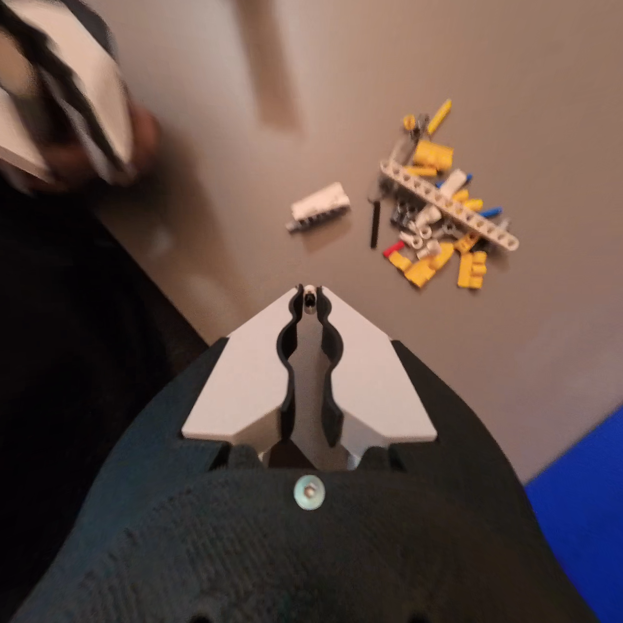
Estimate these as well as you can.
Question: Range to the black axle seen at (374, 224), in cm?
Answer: 18.5 cm

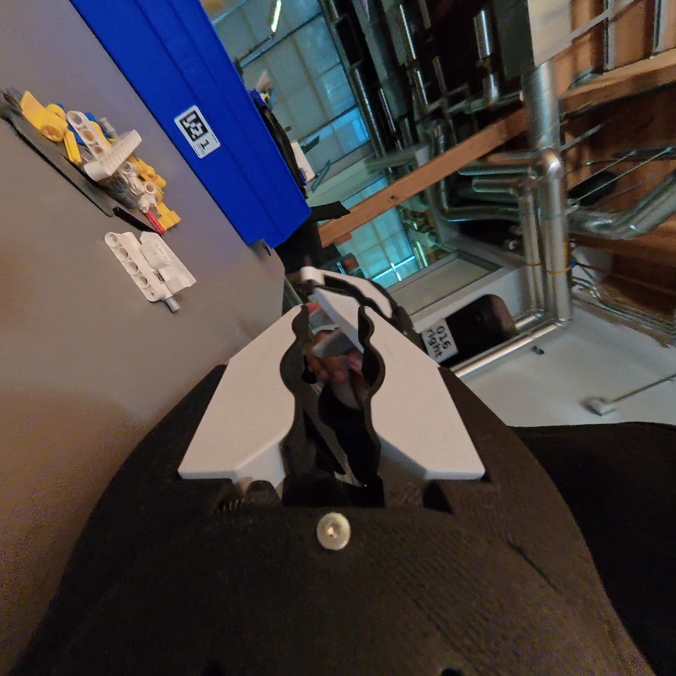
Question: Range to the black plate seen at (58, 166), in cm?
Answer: 13.7 cm

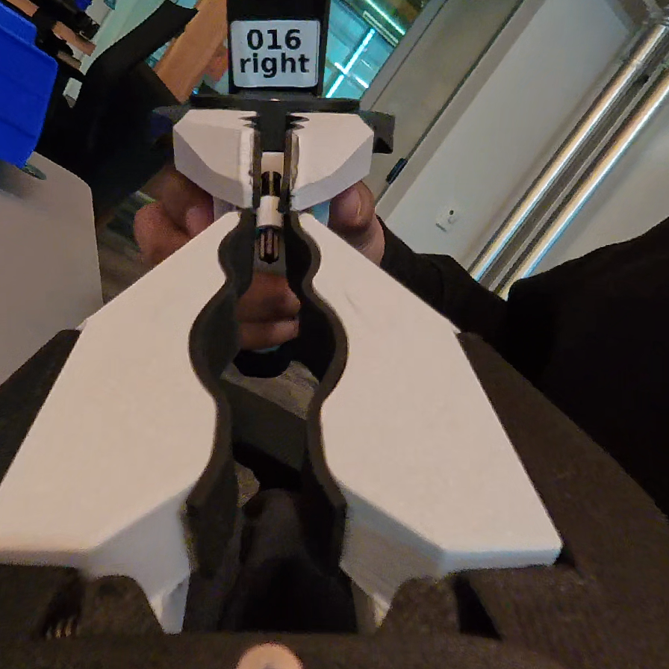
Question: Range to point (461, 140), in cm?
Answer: 308.7 cm

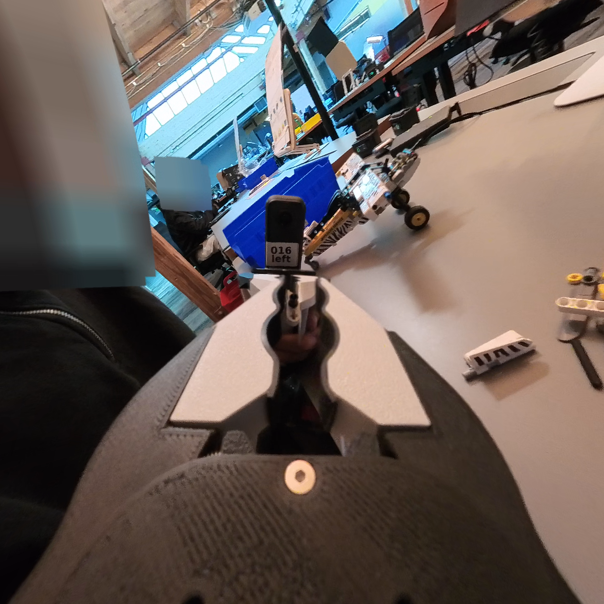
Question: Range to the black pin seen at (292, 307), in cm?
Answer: 15.6 cm

